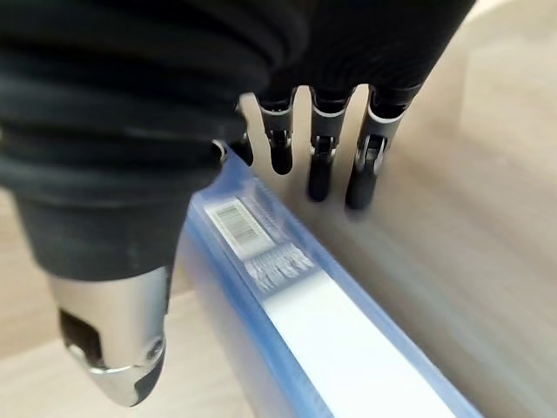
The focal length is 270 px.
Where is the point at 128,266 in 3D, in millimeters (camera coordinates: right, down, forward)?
(-29, 9, 58)

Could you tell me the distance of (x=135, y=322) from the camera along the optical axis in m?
0.07

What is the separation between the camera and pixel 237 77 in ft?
0.18

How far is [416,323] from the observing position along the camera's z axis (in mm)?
140

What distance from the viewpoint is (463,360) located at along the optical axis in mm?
131

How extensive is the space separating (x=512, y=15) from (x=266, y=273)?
197mm

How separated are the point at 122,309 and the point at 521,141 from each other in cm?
19.6

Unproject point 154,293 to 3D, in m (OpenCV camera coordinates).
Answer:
(-0.027, 0.018, 0.068)

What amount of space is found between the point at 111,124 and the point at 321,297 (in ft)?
0.28

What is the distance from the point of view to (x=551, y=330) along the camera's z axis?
0.13 m

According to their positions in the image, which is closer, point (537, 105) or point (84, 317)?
point (84, 317)

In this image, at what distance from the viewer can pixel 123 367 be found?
0.240 feet

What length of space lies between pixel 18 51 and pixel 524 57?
0.696 ft

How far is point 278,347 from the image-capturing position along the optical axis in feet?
0.29

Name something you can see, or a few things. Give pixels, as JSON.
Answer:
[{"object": "translucent blue folder", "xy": [287, 306]}]

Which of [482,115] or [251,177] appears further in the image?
[482,115]

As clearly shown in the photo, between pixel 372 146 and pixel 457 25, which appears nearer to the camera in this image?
pixel 457 25

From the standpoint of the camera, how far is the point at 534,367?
124 millimetres
